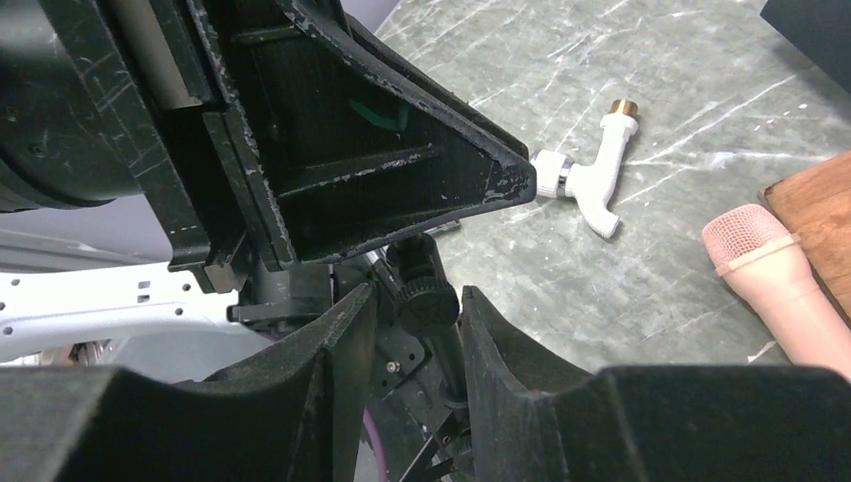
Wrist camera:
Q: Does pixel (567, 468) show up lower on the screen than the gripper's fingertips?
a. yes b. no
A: a. yes
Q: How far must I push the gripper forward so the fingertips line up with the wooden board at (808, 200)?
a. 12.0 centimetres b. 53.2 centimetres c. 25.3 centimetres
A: a. 12.0 centimetres
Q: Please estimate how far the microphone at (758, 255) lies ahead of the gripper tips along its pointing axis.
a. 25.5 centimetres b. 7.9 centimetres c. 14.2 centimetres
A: b. 7.9 centimetres
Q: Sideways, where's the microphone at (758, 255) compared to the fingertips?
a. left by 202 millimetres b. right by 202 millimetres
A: b. right by 202 millimetres
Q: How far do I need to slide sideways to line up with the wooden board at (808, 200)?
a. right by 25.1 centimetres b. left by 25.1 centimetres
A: a. right by 25.1 centimetres
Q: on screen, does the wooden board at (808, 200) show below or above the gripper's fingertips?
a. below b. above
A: b. above
